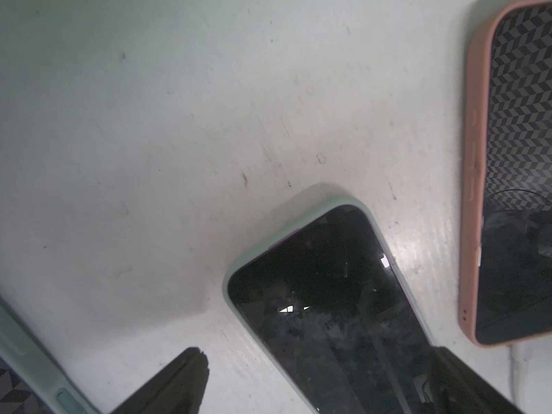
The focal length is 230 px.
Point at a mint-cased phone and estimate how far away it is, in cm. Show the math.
Position in the image: (328, 304)
Endpoints: (286, 373), (405, 296)
Size in the image = sqrt((405 - 286)**2 + (373 - 296)**2) = 142 px
Actual size ~ 7.4 cm
Depth = focal length * actual size / size in the image = 230 * 7.4 / 142 = 12.0 cm
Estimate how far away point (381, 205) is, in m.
0.107
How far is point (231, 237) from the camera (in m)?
0.104
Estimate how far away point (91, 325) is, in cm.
10.9
